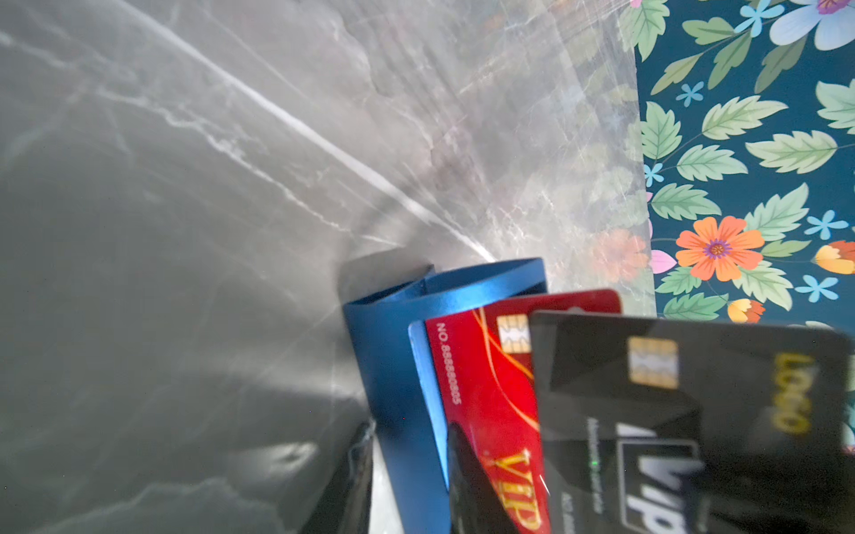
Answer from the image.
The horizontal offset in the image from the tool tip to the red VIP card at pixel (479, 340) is 0.7 inches to the right.
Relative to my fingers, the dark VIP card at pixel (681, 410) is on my right.
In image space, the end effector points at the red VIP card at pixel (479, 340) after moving up.
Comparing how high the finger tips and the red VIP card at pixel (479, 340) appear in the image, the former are lower.
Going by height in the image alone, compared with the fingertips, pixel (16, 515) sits lower.
